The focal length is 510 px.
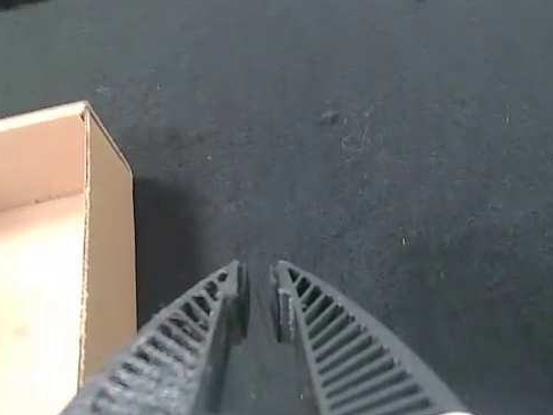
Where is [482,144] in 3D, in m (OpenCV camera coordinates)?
(0.099, -0.030, 0.246)

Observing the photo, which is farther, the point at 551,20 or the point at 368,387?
the point at 551,20

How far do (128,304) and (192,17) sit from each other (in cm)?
20.1

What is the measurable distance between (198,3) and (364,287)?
0.230m

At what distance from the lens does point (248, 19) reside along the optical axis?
0.326 metres

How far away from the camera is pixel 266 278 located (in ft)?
0.740

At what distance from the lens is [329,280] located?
8.71 inches

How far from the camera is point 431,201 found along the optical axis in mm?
234

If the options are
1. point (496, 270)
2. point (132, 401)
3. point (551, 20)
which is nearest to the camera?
point (132, 401)

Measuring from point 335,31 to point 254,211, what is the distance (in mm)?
130

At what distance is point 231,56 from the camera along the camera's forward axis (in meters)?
0.309

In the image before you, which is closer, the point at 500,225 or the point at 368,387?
the point at 368,387

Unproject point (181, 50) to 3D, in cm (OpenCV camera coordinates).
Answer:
(-5.8, -9.7, 32.1)

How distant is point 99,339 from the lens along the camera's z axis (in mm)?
183

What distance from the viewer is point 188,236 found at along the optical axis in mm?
245

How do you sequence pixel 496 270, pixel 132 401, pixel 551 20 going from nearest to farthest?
pixel 132 401
pixel 496 270
pixel 551 20

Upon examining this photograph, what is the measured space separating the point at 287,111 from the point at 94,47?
0.485 ft

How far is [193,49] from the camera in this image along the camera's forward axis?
32.0 centimetres

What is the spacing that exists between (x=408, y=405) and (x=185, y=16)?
1.015 ft

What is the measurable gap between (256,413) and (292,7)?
241 millimetres

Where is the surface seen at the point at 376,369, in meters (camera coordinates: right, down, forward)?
(0.018, 0.030, 0.094)

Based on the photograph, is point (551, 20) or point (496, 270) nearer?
point (496, 270)

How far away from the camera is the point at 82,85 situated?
1.052 feet
